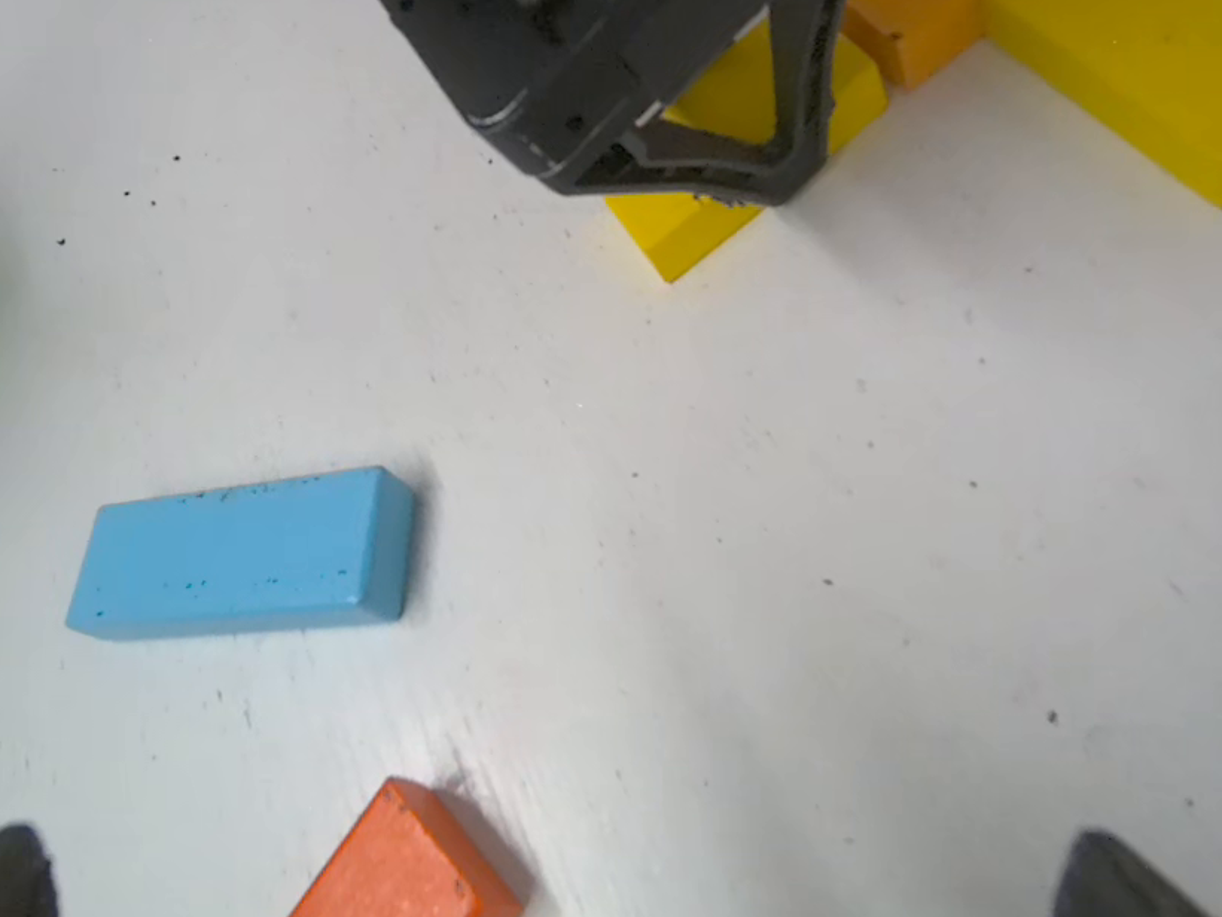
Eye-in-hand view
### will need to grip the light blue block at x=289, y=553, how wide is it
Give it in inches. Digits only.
1.2

